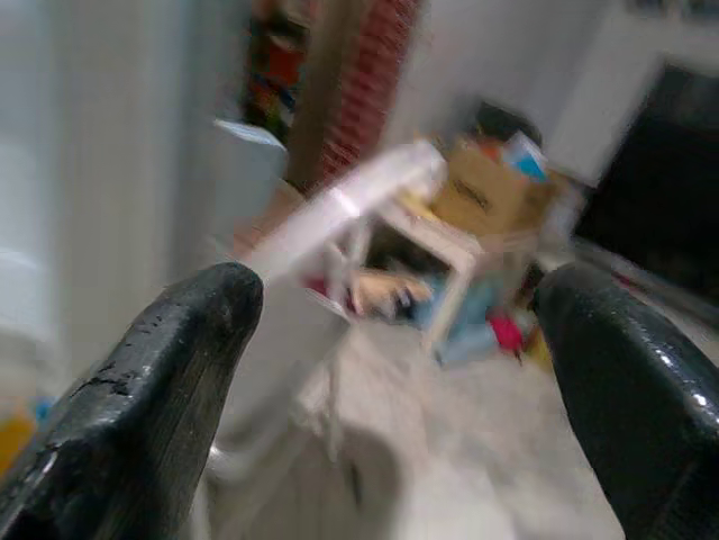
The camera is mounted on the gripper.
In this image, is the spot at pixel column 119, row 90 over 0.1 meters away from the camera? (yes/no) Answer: Yes
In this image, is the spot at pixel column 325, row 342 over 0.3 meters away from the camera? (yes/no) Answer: Yes
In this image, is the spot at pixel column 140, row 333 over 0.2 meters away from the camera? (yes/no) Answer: No
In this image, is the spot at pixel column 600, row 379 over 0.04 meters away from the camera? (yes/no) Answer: Yes
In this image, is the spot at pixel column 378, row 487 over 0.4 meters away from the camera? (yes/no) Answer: Yes
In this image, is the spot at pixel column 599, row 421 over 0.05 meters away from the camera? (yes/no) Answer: Yes
